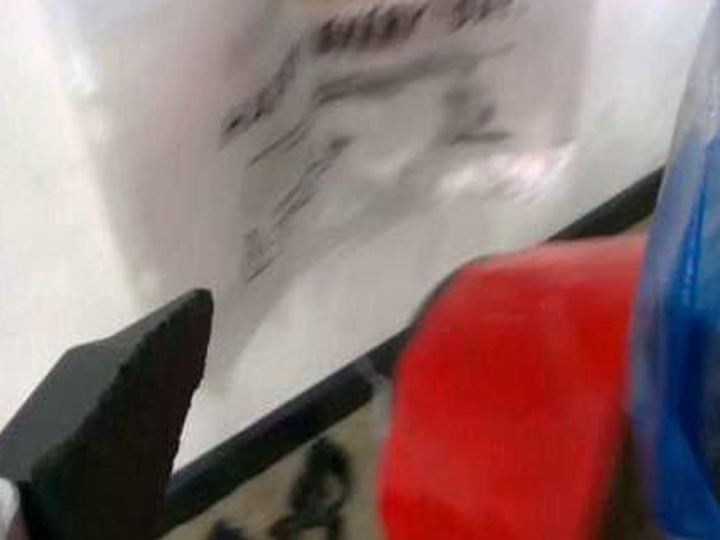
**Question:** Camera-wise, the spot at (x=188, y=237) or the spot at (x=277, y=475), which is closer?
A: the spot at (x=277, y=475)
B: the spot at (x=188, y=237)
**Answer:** B

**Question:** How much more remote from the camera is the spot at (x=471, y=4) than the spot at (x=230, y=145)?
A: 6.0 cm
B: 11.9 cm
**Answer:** A

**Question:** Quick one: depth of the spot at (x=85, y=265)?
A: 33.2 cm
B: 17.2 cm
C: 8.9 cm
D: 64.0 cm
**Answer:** A

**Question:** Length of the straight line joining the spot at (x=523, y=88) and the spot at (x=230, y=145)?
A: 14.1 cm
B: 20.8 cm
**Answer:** B

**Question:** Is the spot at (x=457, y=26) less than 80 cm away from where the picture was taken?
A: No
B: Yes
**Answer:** B

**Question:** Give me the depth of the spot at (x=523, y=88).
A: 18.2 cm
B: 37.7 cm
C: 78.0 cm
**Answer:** B

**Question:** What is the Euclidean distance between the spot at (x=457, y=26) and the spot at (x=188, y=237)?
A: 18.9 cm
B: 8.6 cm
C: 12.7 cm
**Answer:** A

